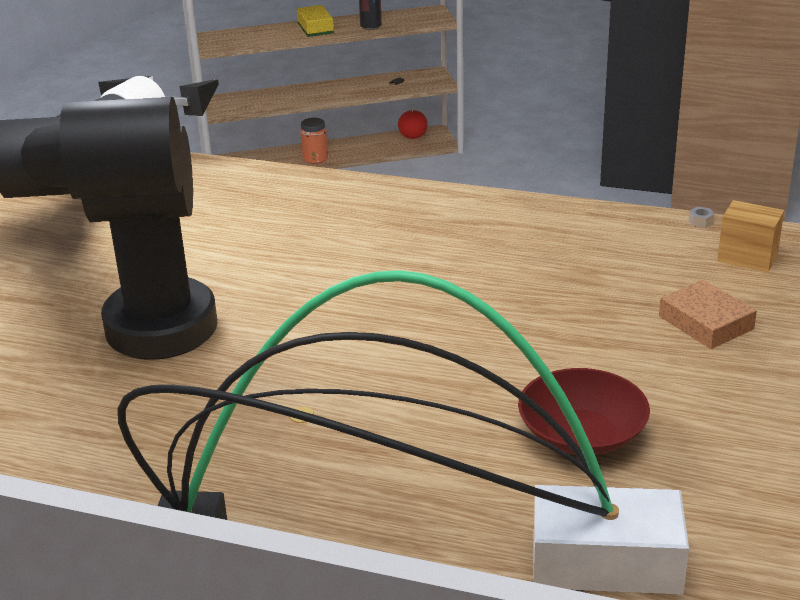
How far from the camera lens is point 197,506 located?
3.494 ft

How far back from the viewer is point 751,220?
1397mm

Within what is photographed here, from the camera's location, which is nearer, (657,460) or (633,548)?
(633,548)

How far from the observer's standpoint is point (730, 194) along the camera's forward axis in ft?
9.605

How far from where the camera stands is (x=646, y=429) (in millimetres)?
1187

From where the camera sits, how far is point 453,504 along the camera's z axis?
3.635 ft

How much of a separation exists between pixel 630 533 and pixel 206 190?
0.825 metres

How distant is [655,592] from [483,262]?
0.531 metres

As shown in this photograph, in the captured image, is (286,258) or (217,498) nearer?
(217,498)

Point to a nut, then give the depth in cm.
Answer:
(701, 217), 149.6 cm

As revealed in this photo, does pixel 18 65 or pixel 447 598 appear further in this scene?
pixel 18 65

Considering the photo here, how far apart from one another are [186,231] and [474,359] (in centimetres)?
43.6

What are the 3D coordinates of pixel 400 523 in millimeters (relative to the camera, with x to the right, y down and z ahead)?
(0, 191, 1090)

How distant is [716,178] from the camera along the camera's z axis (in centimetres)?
291.8

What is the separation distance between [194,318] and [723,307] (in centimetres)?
54.3

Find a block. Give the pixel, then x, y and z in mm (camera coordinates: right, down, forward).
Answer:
(750,235), at (385, -71, 1401)

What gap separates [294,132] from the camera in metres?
3.425

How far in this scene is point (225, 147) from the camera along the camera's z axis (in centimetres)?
336.0

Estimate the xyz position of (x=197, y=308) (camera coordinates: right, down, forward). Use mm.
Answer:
(-210, 9, 1324)
